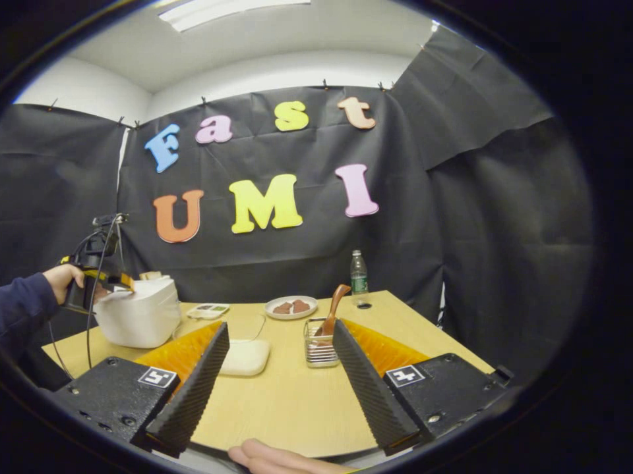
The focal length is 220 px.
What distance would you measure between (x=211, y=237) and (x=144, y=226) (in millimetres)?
424

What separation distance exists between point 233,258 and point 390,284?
2.636 ft

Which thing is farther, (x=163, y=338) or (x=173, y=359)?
(x=163, y=338)

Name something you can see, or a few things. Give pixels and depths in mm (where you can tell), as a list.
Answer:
- chopstick holder [320, 349]: 386 mm
- wooden spoon [331, 318]

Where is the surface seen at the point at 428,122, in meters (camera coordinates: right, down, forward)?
(0.626, -0.661, 0.824)

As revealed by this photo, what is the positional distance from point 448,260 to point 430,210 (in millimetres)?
307

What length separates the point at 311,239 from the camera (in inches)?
38.98

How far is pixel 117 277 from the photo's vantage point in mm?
269

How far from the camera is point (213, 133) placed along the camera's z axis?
0.956 m

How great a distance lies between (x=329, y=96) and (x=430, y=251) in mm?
1158

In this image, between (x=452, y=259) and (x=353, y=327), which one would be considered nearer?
(x=353, y=327)

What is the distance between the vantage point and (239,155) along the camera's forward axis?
3.230ft

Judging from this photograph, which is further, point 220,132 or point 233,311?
point 220,132

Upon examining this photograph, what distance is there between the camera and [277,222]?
3.262 ft

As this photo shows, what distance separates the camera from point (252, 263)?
3.183 ft

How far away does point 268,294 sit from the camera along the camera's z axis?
3.180 ft

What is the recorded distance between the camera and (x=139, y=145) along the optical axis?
2.842 ft

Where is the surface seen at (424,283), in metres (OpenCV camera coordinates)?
(0.604, 0.276, 1.027)
